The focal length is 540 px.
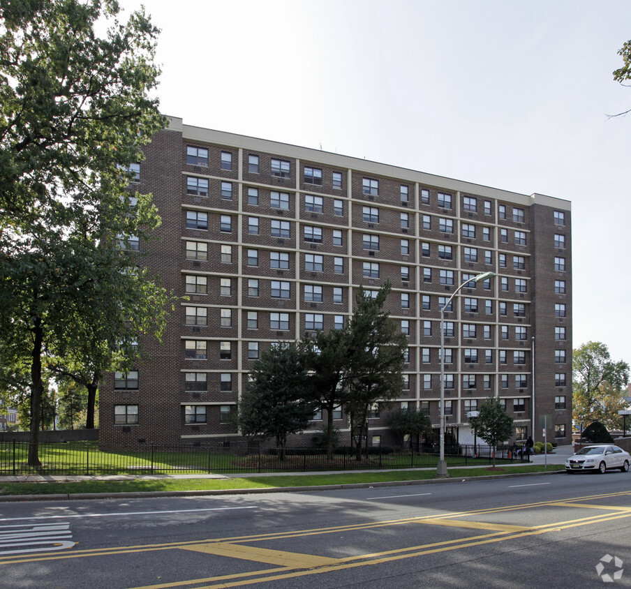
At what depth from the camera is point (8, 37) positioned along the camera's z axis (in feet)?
64.8

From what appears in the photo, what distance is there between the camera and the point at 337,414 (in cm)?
4422

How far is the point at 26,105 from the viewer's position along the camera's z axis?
19.2 metres

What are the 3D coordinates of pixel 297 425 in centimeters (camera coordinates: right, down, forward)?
(-97, 712, 2914)

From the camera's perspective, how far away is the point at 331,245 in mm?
46156

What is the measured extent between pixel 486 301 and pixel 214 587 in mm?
51532

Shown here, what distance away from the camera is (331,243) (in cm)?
4619

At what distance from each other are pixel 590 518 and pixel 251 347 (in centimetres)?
3159

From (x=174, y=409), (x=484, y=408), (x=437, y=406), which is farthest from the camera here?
(x=437, y=406)

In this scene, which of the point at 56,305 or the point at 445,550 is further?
the point at 56,305

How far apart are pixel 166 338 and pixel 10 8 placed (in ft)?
78.0

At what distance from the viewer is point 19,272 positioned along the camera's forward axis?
56.3ft

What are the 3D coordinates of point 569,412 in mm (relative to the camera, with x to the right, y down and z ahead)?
(28150, 13013, 59281)

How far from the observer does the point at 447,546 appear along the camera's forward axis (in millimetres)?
9617

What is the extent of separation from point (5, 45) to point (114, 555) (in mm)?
19304

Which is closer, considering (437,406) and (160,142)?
(160,142)

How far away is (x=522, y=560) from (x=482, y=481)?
17597mm

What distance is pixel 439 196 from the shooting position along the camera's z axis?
5284 centimetres

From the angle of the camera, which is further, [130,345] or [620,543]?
[130,345]

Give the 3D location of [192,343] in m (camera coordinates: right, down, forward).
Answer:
(-9.28, 3.71, 40.34)

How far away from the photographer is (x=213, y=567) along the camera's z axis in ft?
26.4

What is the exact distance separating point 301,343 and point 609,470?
18.7m

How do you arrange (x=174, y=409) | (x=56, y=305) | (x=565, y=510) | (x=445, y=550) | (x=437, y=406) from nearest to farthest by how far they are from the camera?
(x=445, y=550) < (x=565, y=510) < (x=56, y=305) < (x=174, y=409) < (x=437, y=406)
